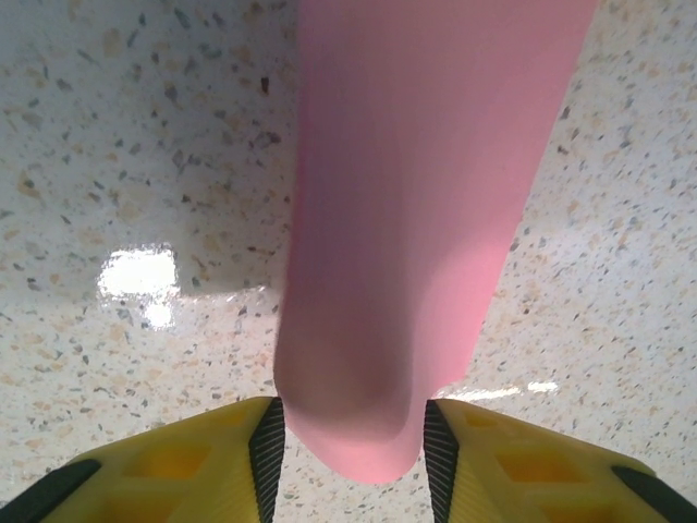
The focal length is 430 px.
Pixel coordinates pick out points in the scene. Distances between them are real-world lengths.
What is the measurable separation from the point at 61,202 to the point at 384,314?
8.6 centimetres

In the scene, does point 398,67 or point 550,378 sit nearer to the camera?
point 398,67

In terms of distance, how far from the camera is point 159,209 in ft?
0.334

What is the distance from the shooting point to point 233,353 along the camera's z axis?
0.411 feet

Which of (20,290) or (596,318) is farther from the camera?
(596,318)

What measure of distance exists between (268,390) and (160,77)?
93mm

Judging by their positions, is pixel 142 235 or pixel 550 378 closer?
pixel 142 235

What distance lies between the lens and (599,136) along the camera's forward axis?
0.393ft

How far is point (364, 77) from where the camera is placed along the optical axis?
0.318 feet

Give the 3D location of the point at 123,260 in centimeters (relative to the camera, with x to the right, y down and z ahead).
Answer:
(-5.6, 0.0, 10.6)

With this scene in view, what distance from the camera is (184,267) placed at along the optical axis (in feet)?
0.360

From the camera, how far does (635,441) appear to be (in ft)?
0.652

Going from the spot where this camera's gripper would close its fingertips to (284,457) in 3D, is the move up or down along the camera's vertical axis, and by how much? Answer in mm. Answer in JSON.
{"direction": "down", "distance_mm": 35}

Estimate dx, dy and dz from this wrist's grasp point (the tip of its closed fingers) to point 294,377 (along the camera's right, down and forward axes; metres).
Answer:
(-0.017, -0.001, 0.027)

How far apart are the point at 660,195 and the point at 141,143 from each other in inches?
5.98

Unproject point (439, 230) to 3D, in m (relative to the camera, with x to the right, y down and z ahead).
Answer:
(0.026, -0.009, 0.120)

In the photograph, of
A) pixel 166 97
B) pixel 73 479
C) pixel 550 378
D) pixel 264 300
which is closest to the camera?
pixel 73 479

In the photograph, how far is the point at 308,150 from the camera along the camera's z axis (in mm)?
103

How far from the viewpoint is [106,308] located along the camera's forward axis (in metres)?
0.110

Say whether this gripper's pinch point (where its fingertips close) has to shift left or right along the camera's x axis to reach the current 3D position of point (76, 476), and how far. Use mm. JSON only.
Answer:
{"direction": "left", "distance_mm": 40}

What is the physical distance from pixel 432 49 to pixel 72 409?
0.452ft

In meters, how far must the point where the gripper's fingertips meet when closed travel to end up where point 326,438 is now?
0.035

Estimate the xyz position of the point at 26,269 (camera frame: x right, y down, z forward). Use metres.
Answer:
(-0.078, 0.002, 0.101)

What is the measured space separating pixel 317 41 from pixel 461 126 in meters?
0.041

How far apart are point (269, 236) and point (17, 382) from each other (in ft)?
0.261

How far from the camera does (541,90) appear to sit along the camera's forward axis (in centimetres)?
10.9

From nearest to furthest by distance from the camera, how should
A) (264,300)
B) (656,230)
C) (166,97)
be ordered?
(166,97), (264,300), (656,230)
